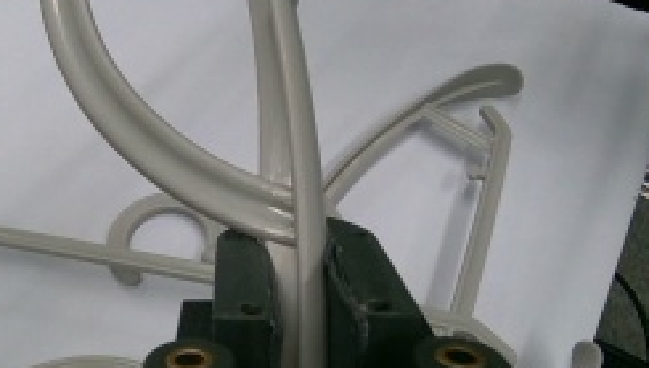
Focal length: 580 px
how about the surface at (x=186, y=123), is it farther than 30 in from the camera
Nope
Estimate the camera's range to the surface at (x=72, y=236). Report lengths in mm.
About 292 mm
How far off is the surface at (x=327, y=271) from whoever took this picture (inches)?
About 3.7 in
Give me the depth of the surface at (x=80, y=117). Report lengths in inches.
About 13.6 in
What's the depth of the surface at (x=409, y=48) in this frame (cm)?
About 43.5 cm
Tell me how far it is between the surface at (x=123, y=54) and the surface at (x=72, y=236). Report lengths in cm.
About 15.2 cm
